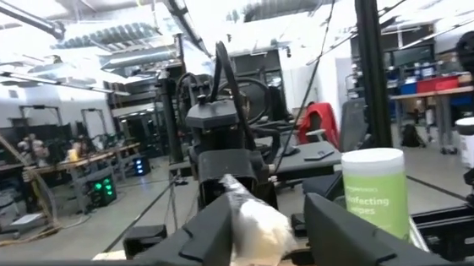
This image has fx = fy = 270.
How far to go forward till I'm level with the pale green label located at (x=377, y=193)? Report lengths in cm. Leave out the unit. 32.2
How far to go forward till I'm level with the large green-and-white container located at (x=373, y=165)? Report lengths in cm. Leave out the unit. 33.6
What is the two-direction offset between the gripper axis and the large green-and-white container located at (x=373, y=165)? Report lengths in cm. 21.1 right, then 12.2 down
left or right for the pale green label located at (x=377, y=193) right
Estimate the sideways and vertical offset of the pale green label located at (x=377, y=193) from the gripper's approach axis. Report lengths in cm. 22.0 right, then 16.8 down
